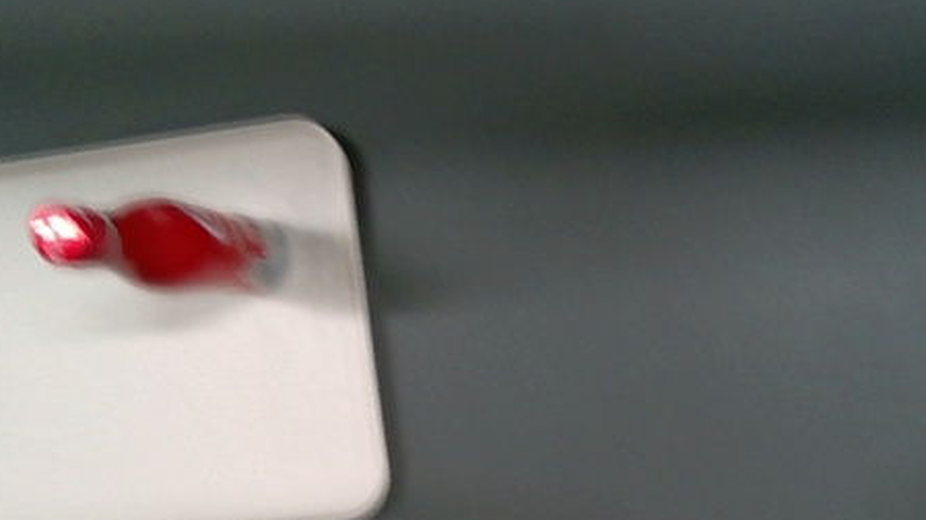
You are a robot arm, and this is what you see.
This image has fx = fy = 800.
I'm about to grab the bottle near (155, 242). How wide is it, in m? 0.047 m.
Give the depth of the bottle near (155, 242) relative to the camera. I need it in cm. 40.6 cm.
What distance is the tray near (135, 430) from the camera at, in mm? 542 mm.
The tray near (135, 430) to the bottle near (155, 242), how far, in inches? 7.6 in.
